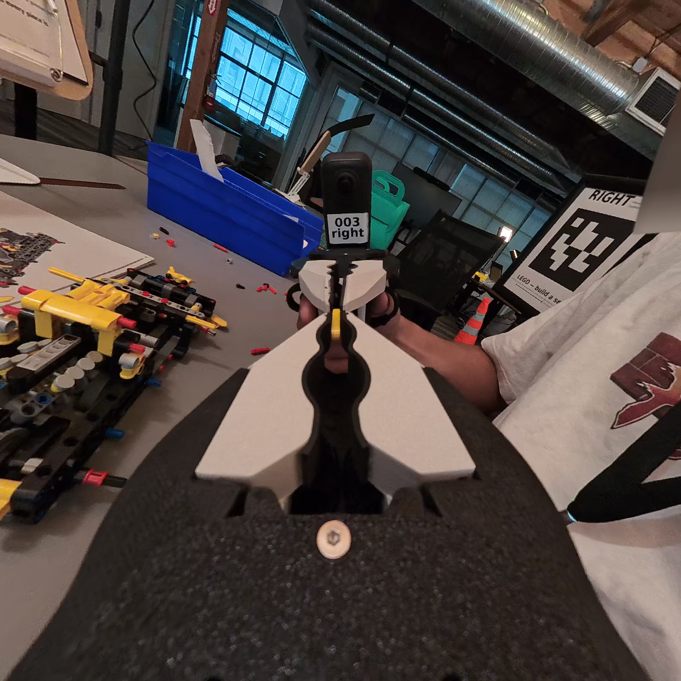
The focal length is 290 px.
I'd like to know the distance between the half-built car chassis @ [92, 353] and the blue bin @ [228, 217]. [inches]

roughly 15.3 inches

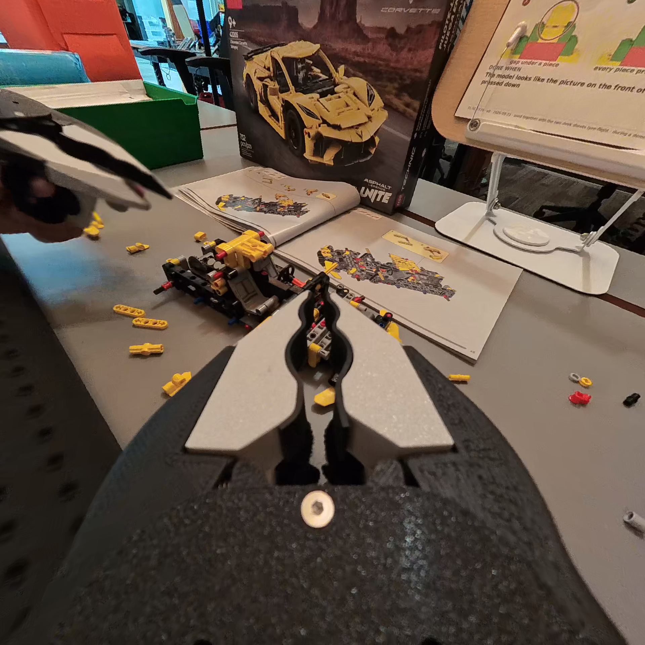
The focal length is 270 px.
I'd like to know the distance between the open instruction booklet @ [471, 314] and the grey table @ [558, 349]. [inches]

roughly 3.2 inches

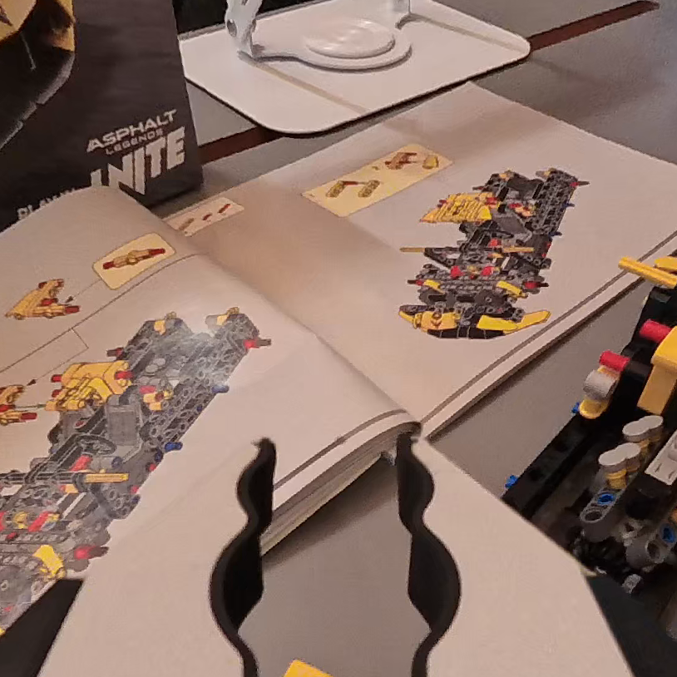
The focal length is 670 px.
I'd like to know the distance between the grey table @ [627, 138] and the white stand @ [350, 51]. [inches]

roughly 7.5 inches

